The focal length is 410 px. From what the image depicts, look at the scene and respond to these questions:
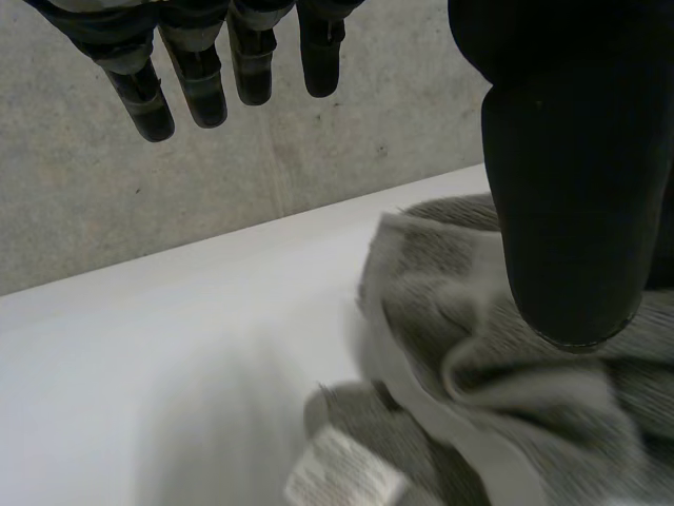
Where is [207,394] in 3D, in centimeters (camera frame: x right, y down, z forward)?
(-10.4, 11.1, 33.0)

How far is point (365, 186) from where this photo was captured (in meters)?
0.776

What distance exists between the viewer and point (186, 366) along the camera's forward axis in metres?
0.368

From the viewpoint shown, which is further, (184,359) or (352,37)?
(352,37)

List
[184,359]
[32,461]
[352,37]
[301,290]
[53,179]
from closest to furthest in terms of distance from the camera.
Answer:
1. [32,461]
2. [184,359]
3. [301,290]
4. [53,179]
5. [352,37]

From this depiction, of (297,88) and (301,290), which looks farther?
(297,88)

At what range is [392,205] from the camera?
71.0 centimetres

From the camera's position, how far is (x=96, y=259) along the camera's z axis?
619mm

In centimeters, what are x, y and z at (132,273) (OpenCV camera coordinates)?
(-29.4, 2.4, 58.7)

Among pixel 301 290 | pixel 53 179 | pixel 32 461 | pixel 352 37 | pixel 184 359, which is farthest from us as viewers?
pixel 352 37

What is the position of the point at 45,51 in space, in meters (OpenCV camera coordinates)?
(-0.378, -0.266, 0.530)

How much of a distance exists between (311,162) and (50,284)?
442 millimetres

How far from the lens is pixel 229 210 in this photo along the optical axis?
0.683 meters

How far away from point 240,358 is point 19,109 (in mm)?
465

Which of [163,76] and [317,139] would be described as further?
[317,139]

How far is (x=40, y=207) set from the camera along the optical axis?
1.880 feet

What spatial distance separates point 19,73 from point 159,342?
0.411 meters

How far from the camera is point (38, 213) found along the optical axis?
574mm

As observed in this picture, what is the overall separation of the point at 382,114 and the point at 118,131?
1.428ft

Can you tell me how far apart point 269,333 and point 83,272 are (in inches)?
15.21

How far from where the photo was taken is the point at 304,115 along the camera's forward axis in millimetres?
693

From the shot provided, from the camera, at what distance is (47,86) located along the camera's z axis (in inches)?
21.31

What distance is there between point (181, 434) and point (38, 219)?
0.454 m
